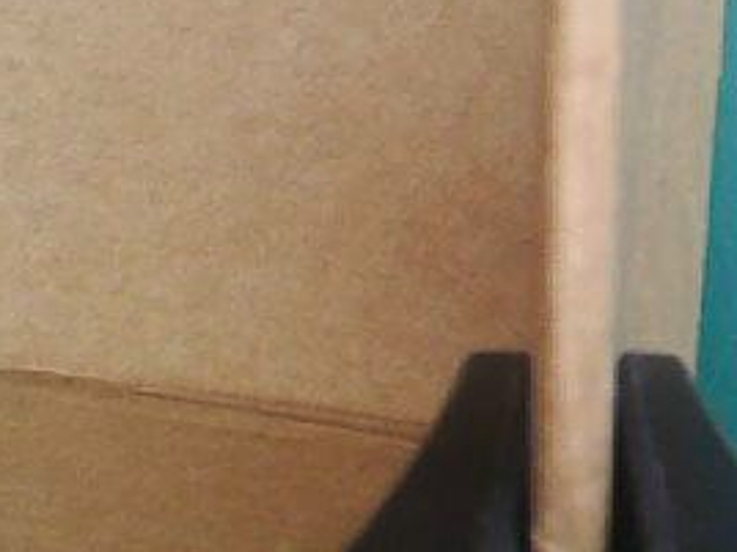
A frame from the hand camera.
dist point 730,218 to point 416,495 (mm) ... 200
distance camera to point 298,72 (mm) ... 183
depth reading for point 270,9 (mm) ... 182
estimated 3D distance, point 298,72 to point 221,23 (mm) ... 13
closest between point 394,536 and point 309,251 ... point 394,536
